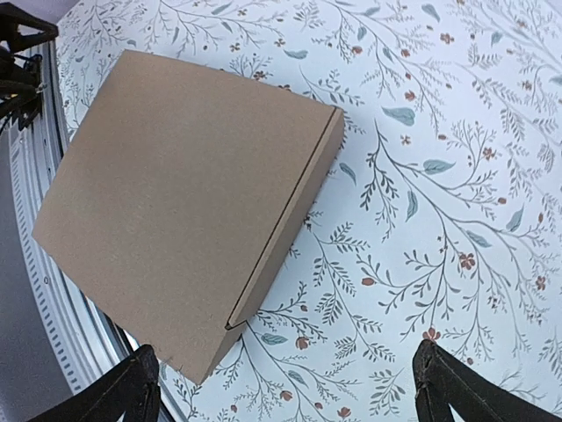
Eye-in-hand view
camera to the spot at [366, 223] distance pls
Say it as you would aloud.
Twenty-six centimetres.
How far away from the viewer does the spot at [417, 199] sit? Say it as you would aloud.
Twenty-five centimetres.
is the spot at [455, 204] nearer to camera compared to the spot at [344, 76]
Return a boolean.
True
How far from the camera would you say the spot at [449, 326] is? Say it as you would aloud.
Twenty-two centimetres.
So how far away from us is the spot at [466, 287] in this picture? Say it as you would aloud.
Twenty-three centimetres.
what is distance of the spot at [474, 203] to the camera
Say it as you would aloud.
Twenty-four centimetres.
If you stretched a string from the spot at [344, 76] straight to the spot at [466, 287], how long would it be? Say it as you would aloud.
Twenty-four centimetres.
